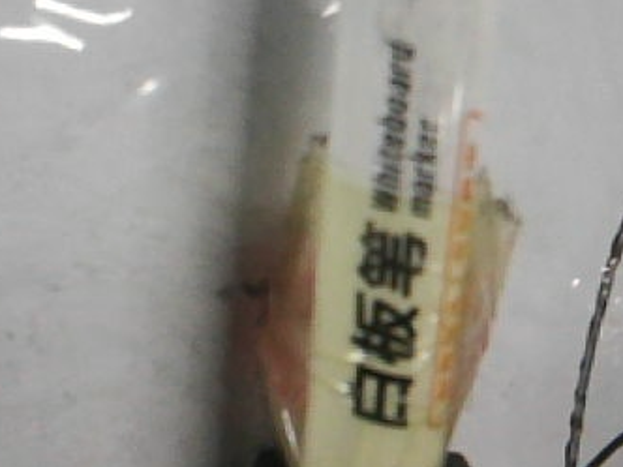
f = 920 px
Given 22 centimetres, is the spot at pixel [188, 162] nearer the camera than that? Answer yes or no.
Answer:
yes
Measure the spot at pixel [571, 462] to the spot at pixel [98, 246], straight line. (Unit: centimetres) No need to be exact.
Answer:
about 11 centimetres
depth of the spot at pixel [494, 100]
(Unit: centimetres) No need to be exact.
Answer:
about 12 centimetres
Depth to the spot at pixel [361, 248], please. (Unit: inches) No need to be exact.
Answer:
about 3 inches
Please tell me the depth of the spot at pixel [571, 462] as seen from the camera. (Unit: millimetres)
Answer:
about 171 millimetres
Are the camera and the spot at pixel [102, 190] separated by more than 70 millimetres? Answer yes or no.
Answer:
yes
